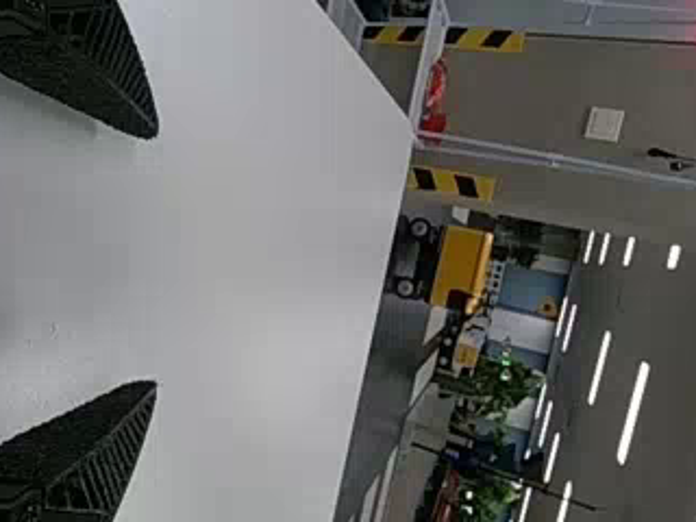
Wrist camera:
Depth ordering question: the spot at pixel (453, 57) in front of the spot at pixel (251, 81) relative to the camera? Format: JSON
Answer: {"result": false}
Depth-wise, how much farther is the spot at pixel (590, 359) than the spot at pixel (373, 359) (feet)? Format: JSON
Answer: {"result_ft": 14.6}
camera to the spot at pixel (46, 409) distance pls
Measure in feet. Format: JSON
Answer: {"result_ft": 0.6}
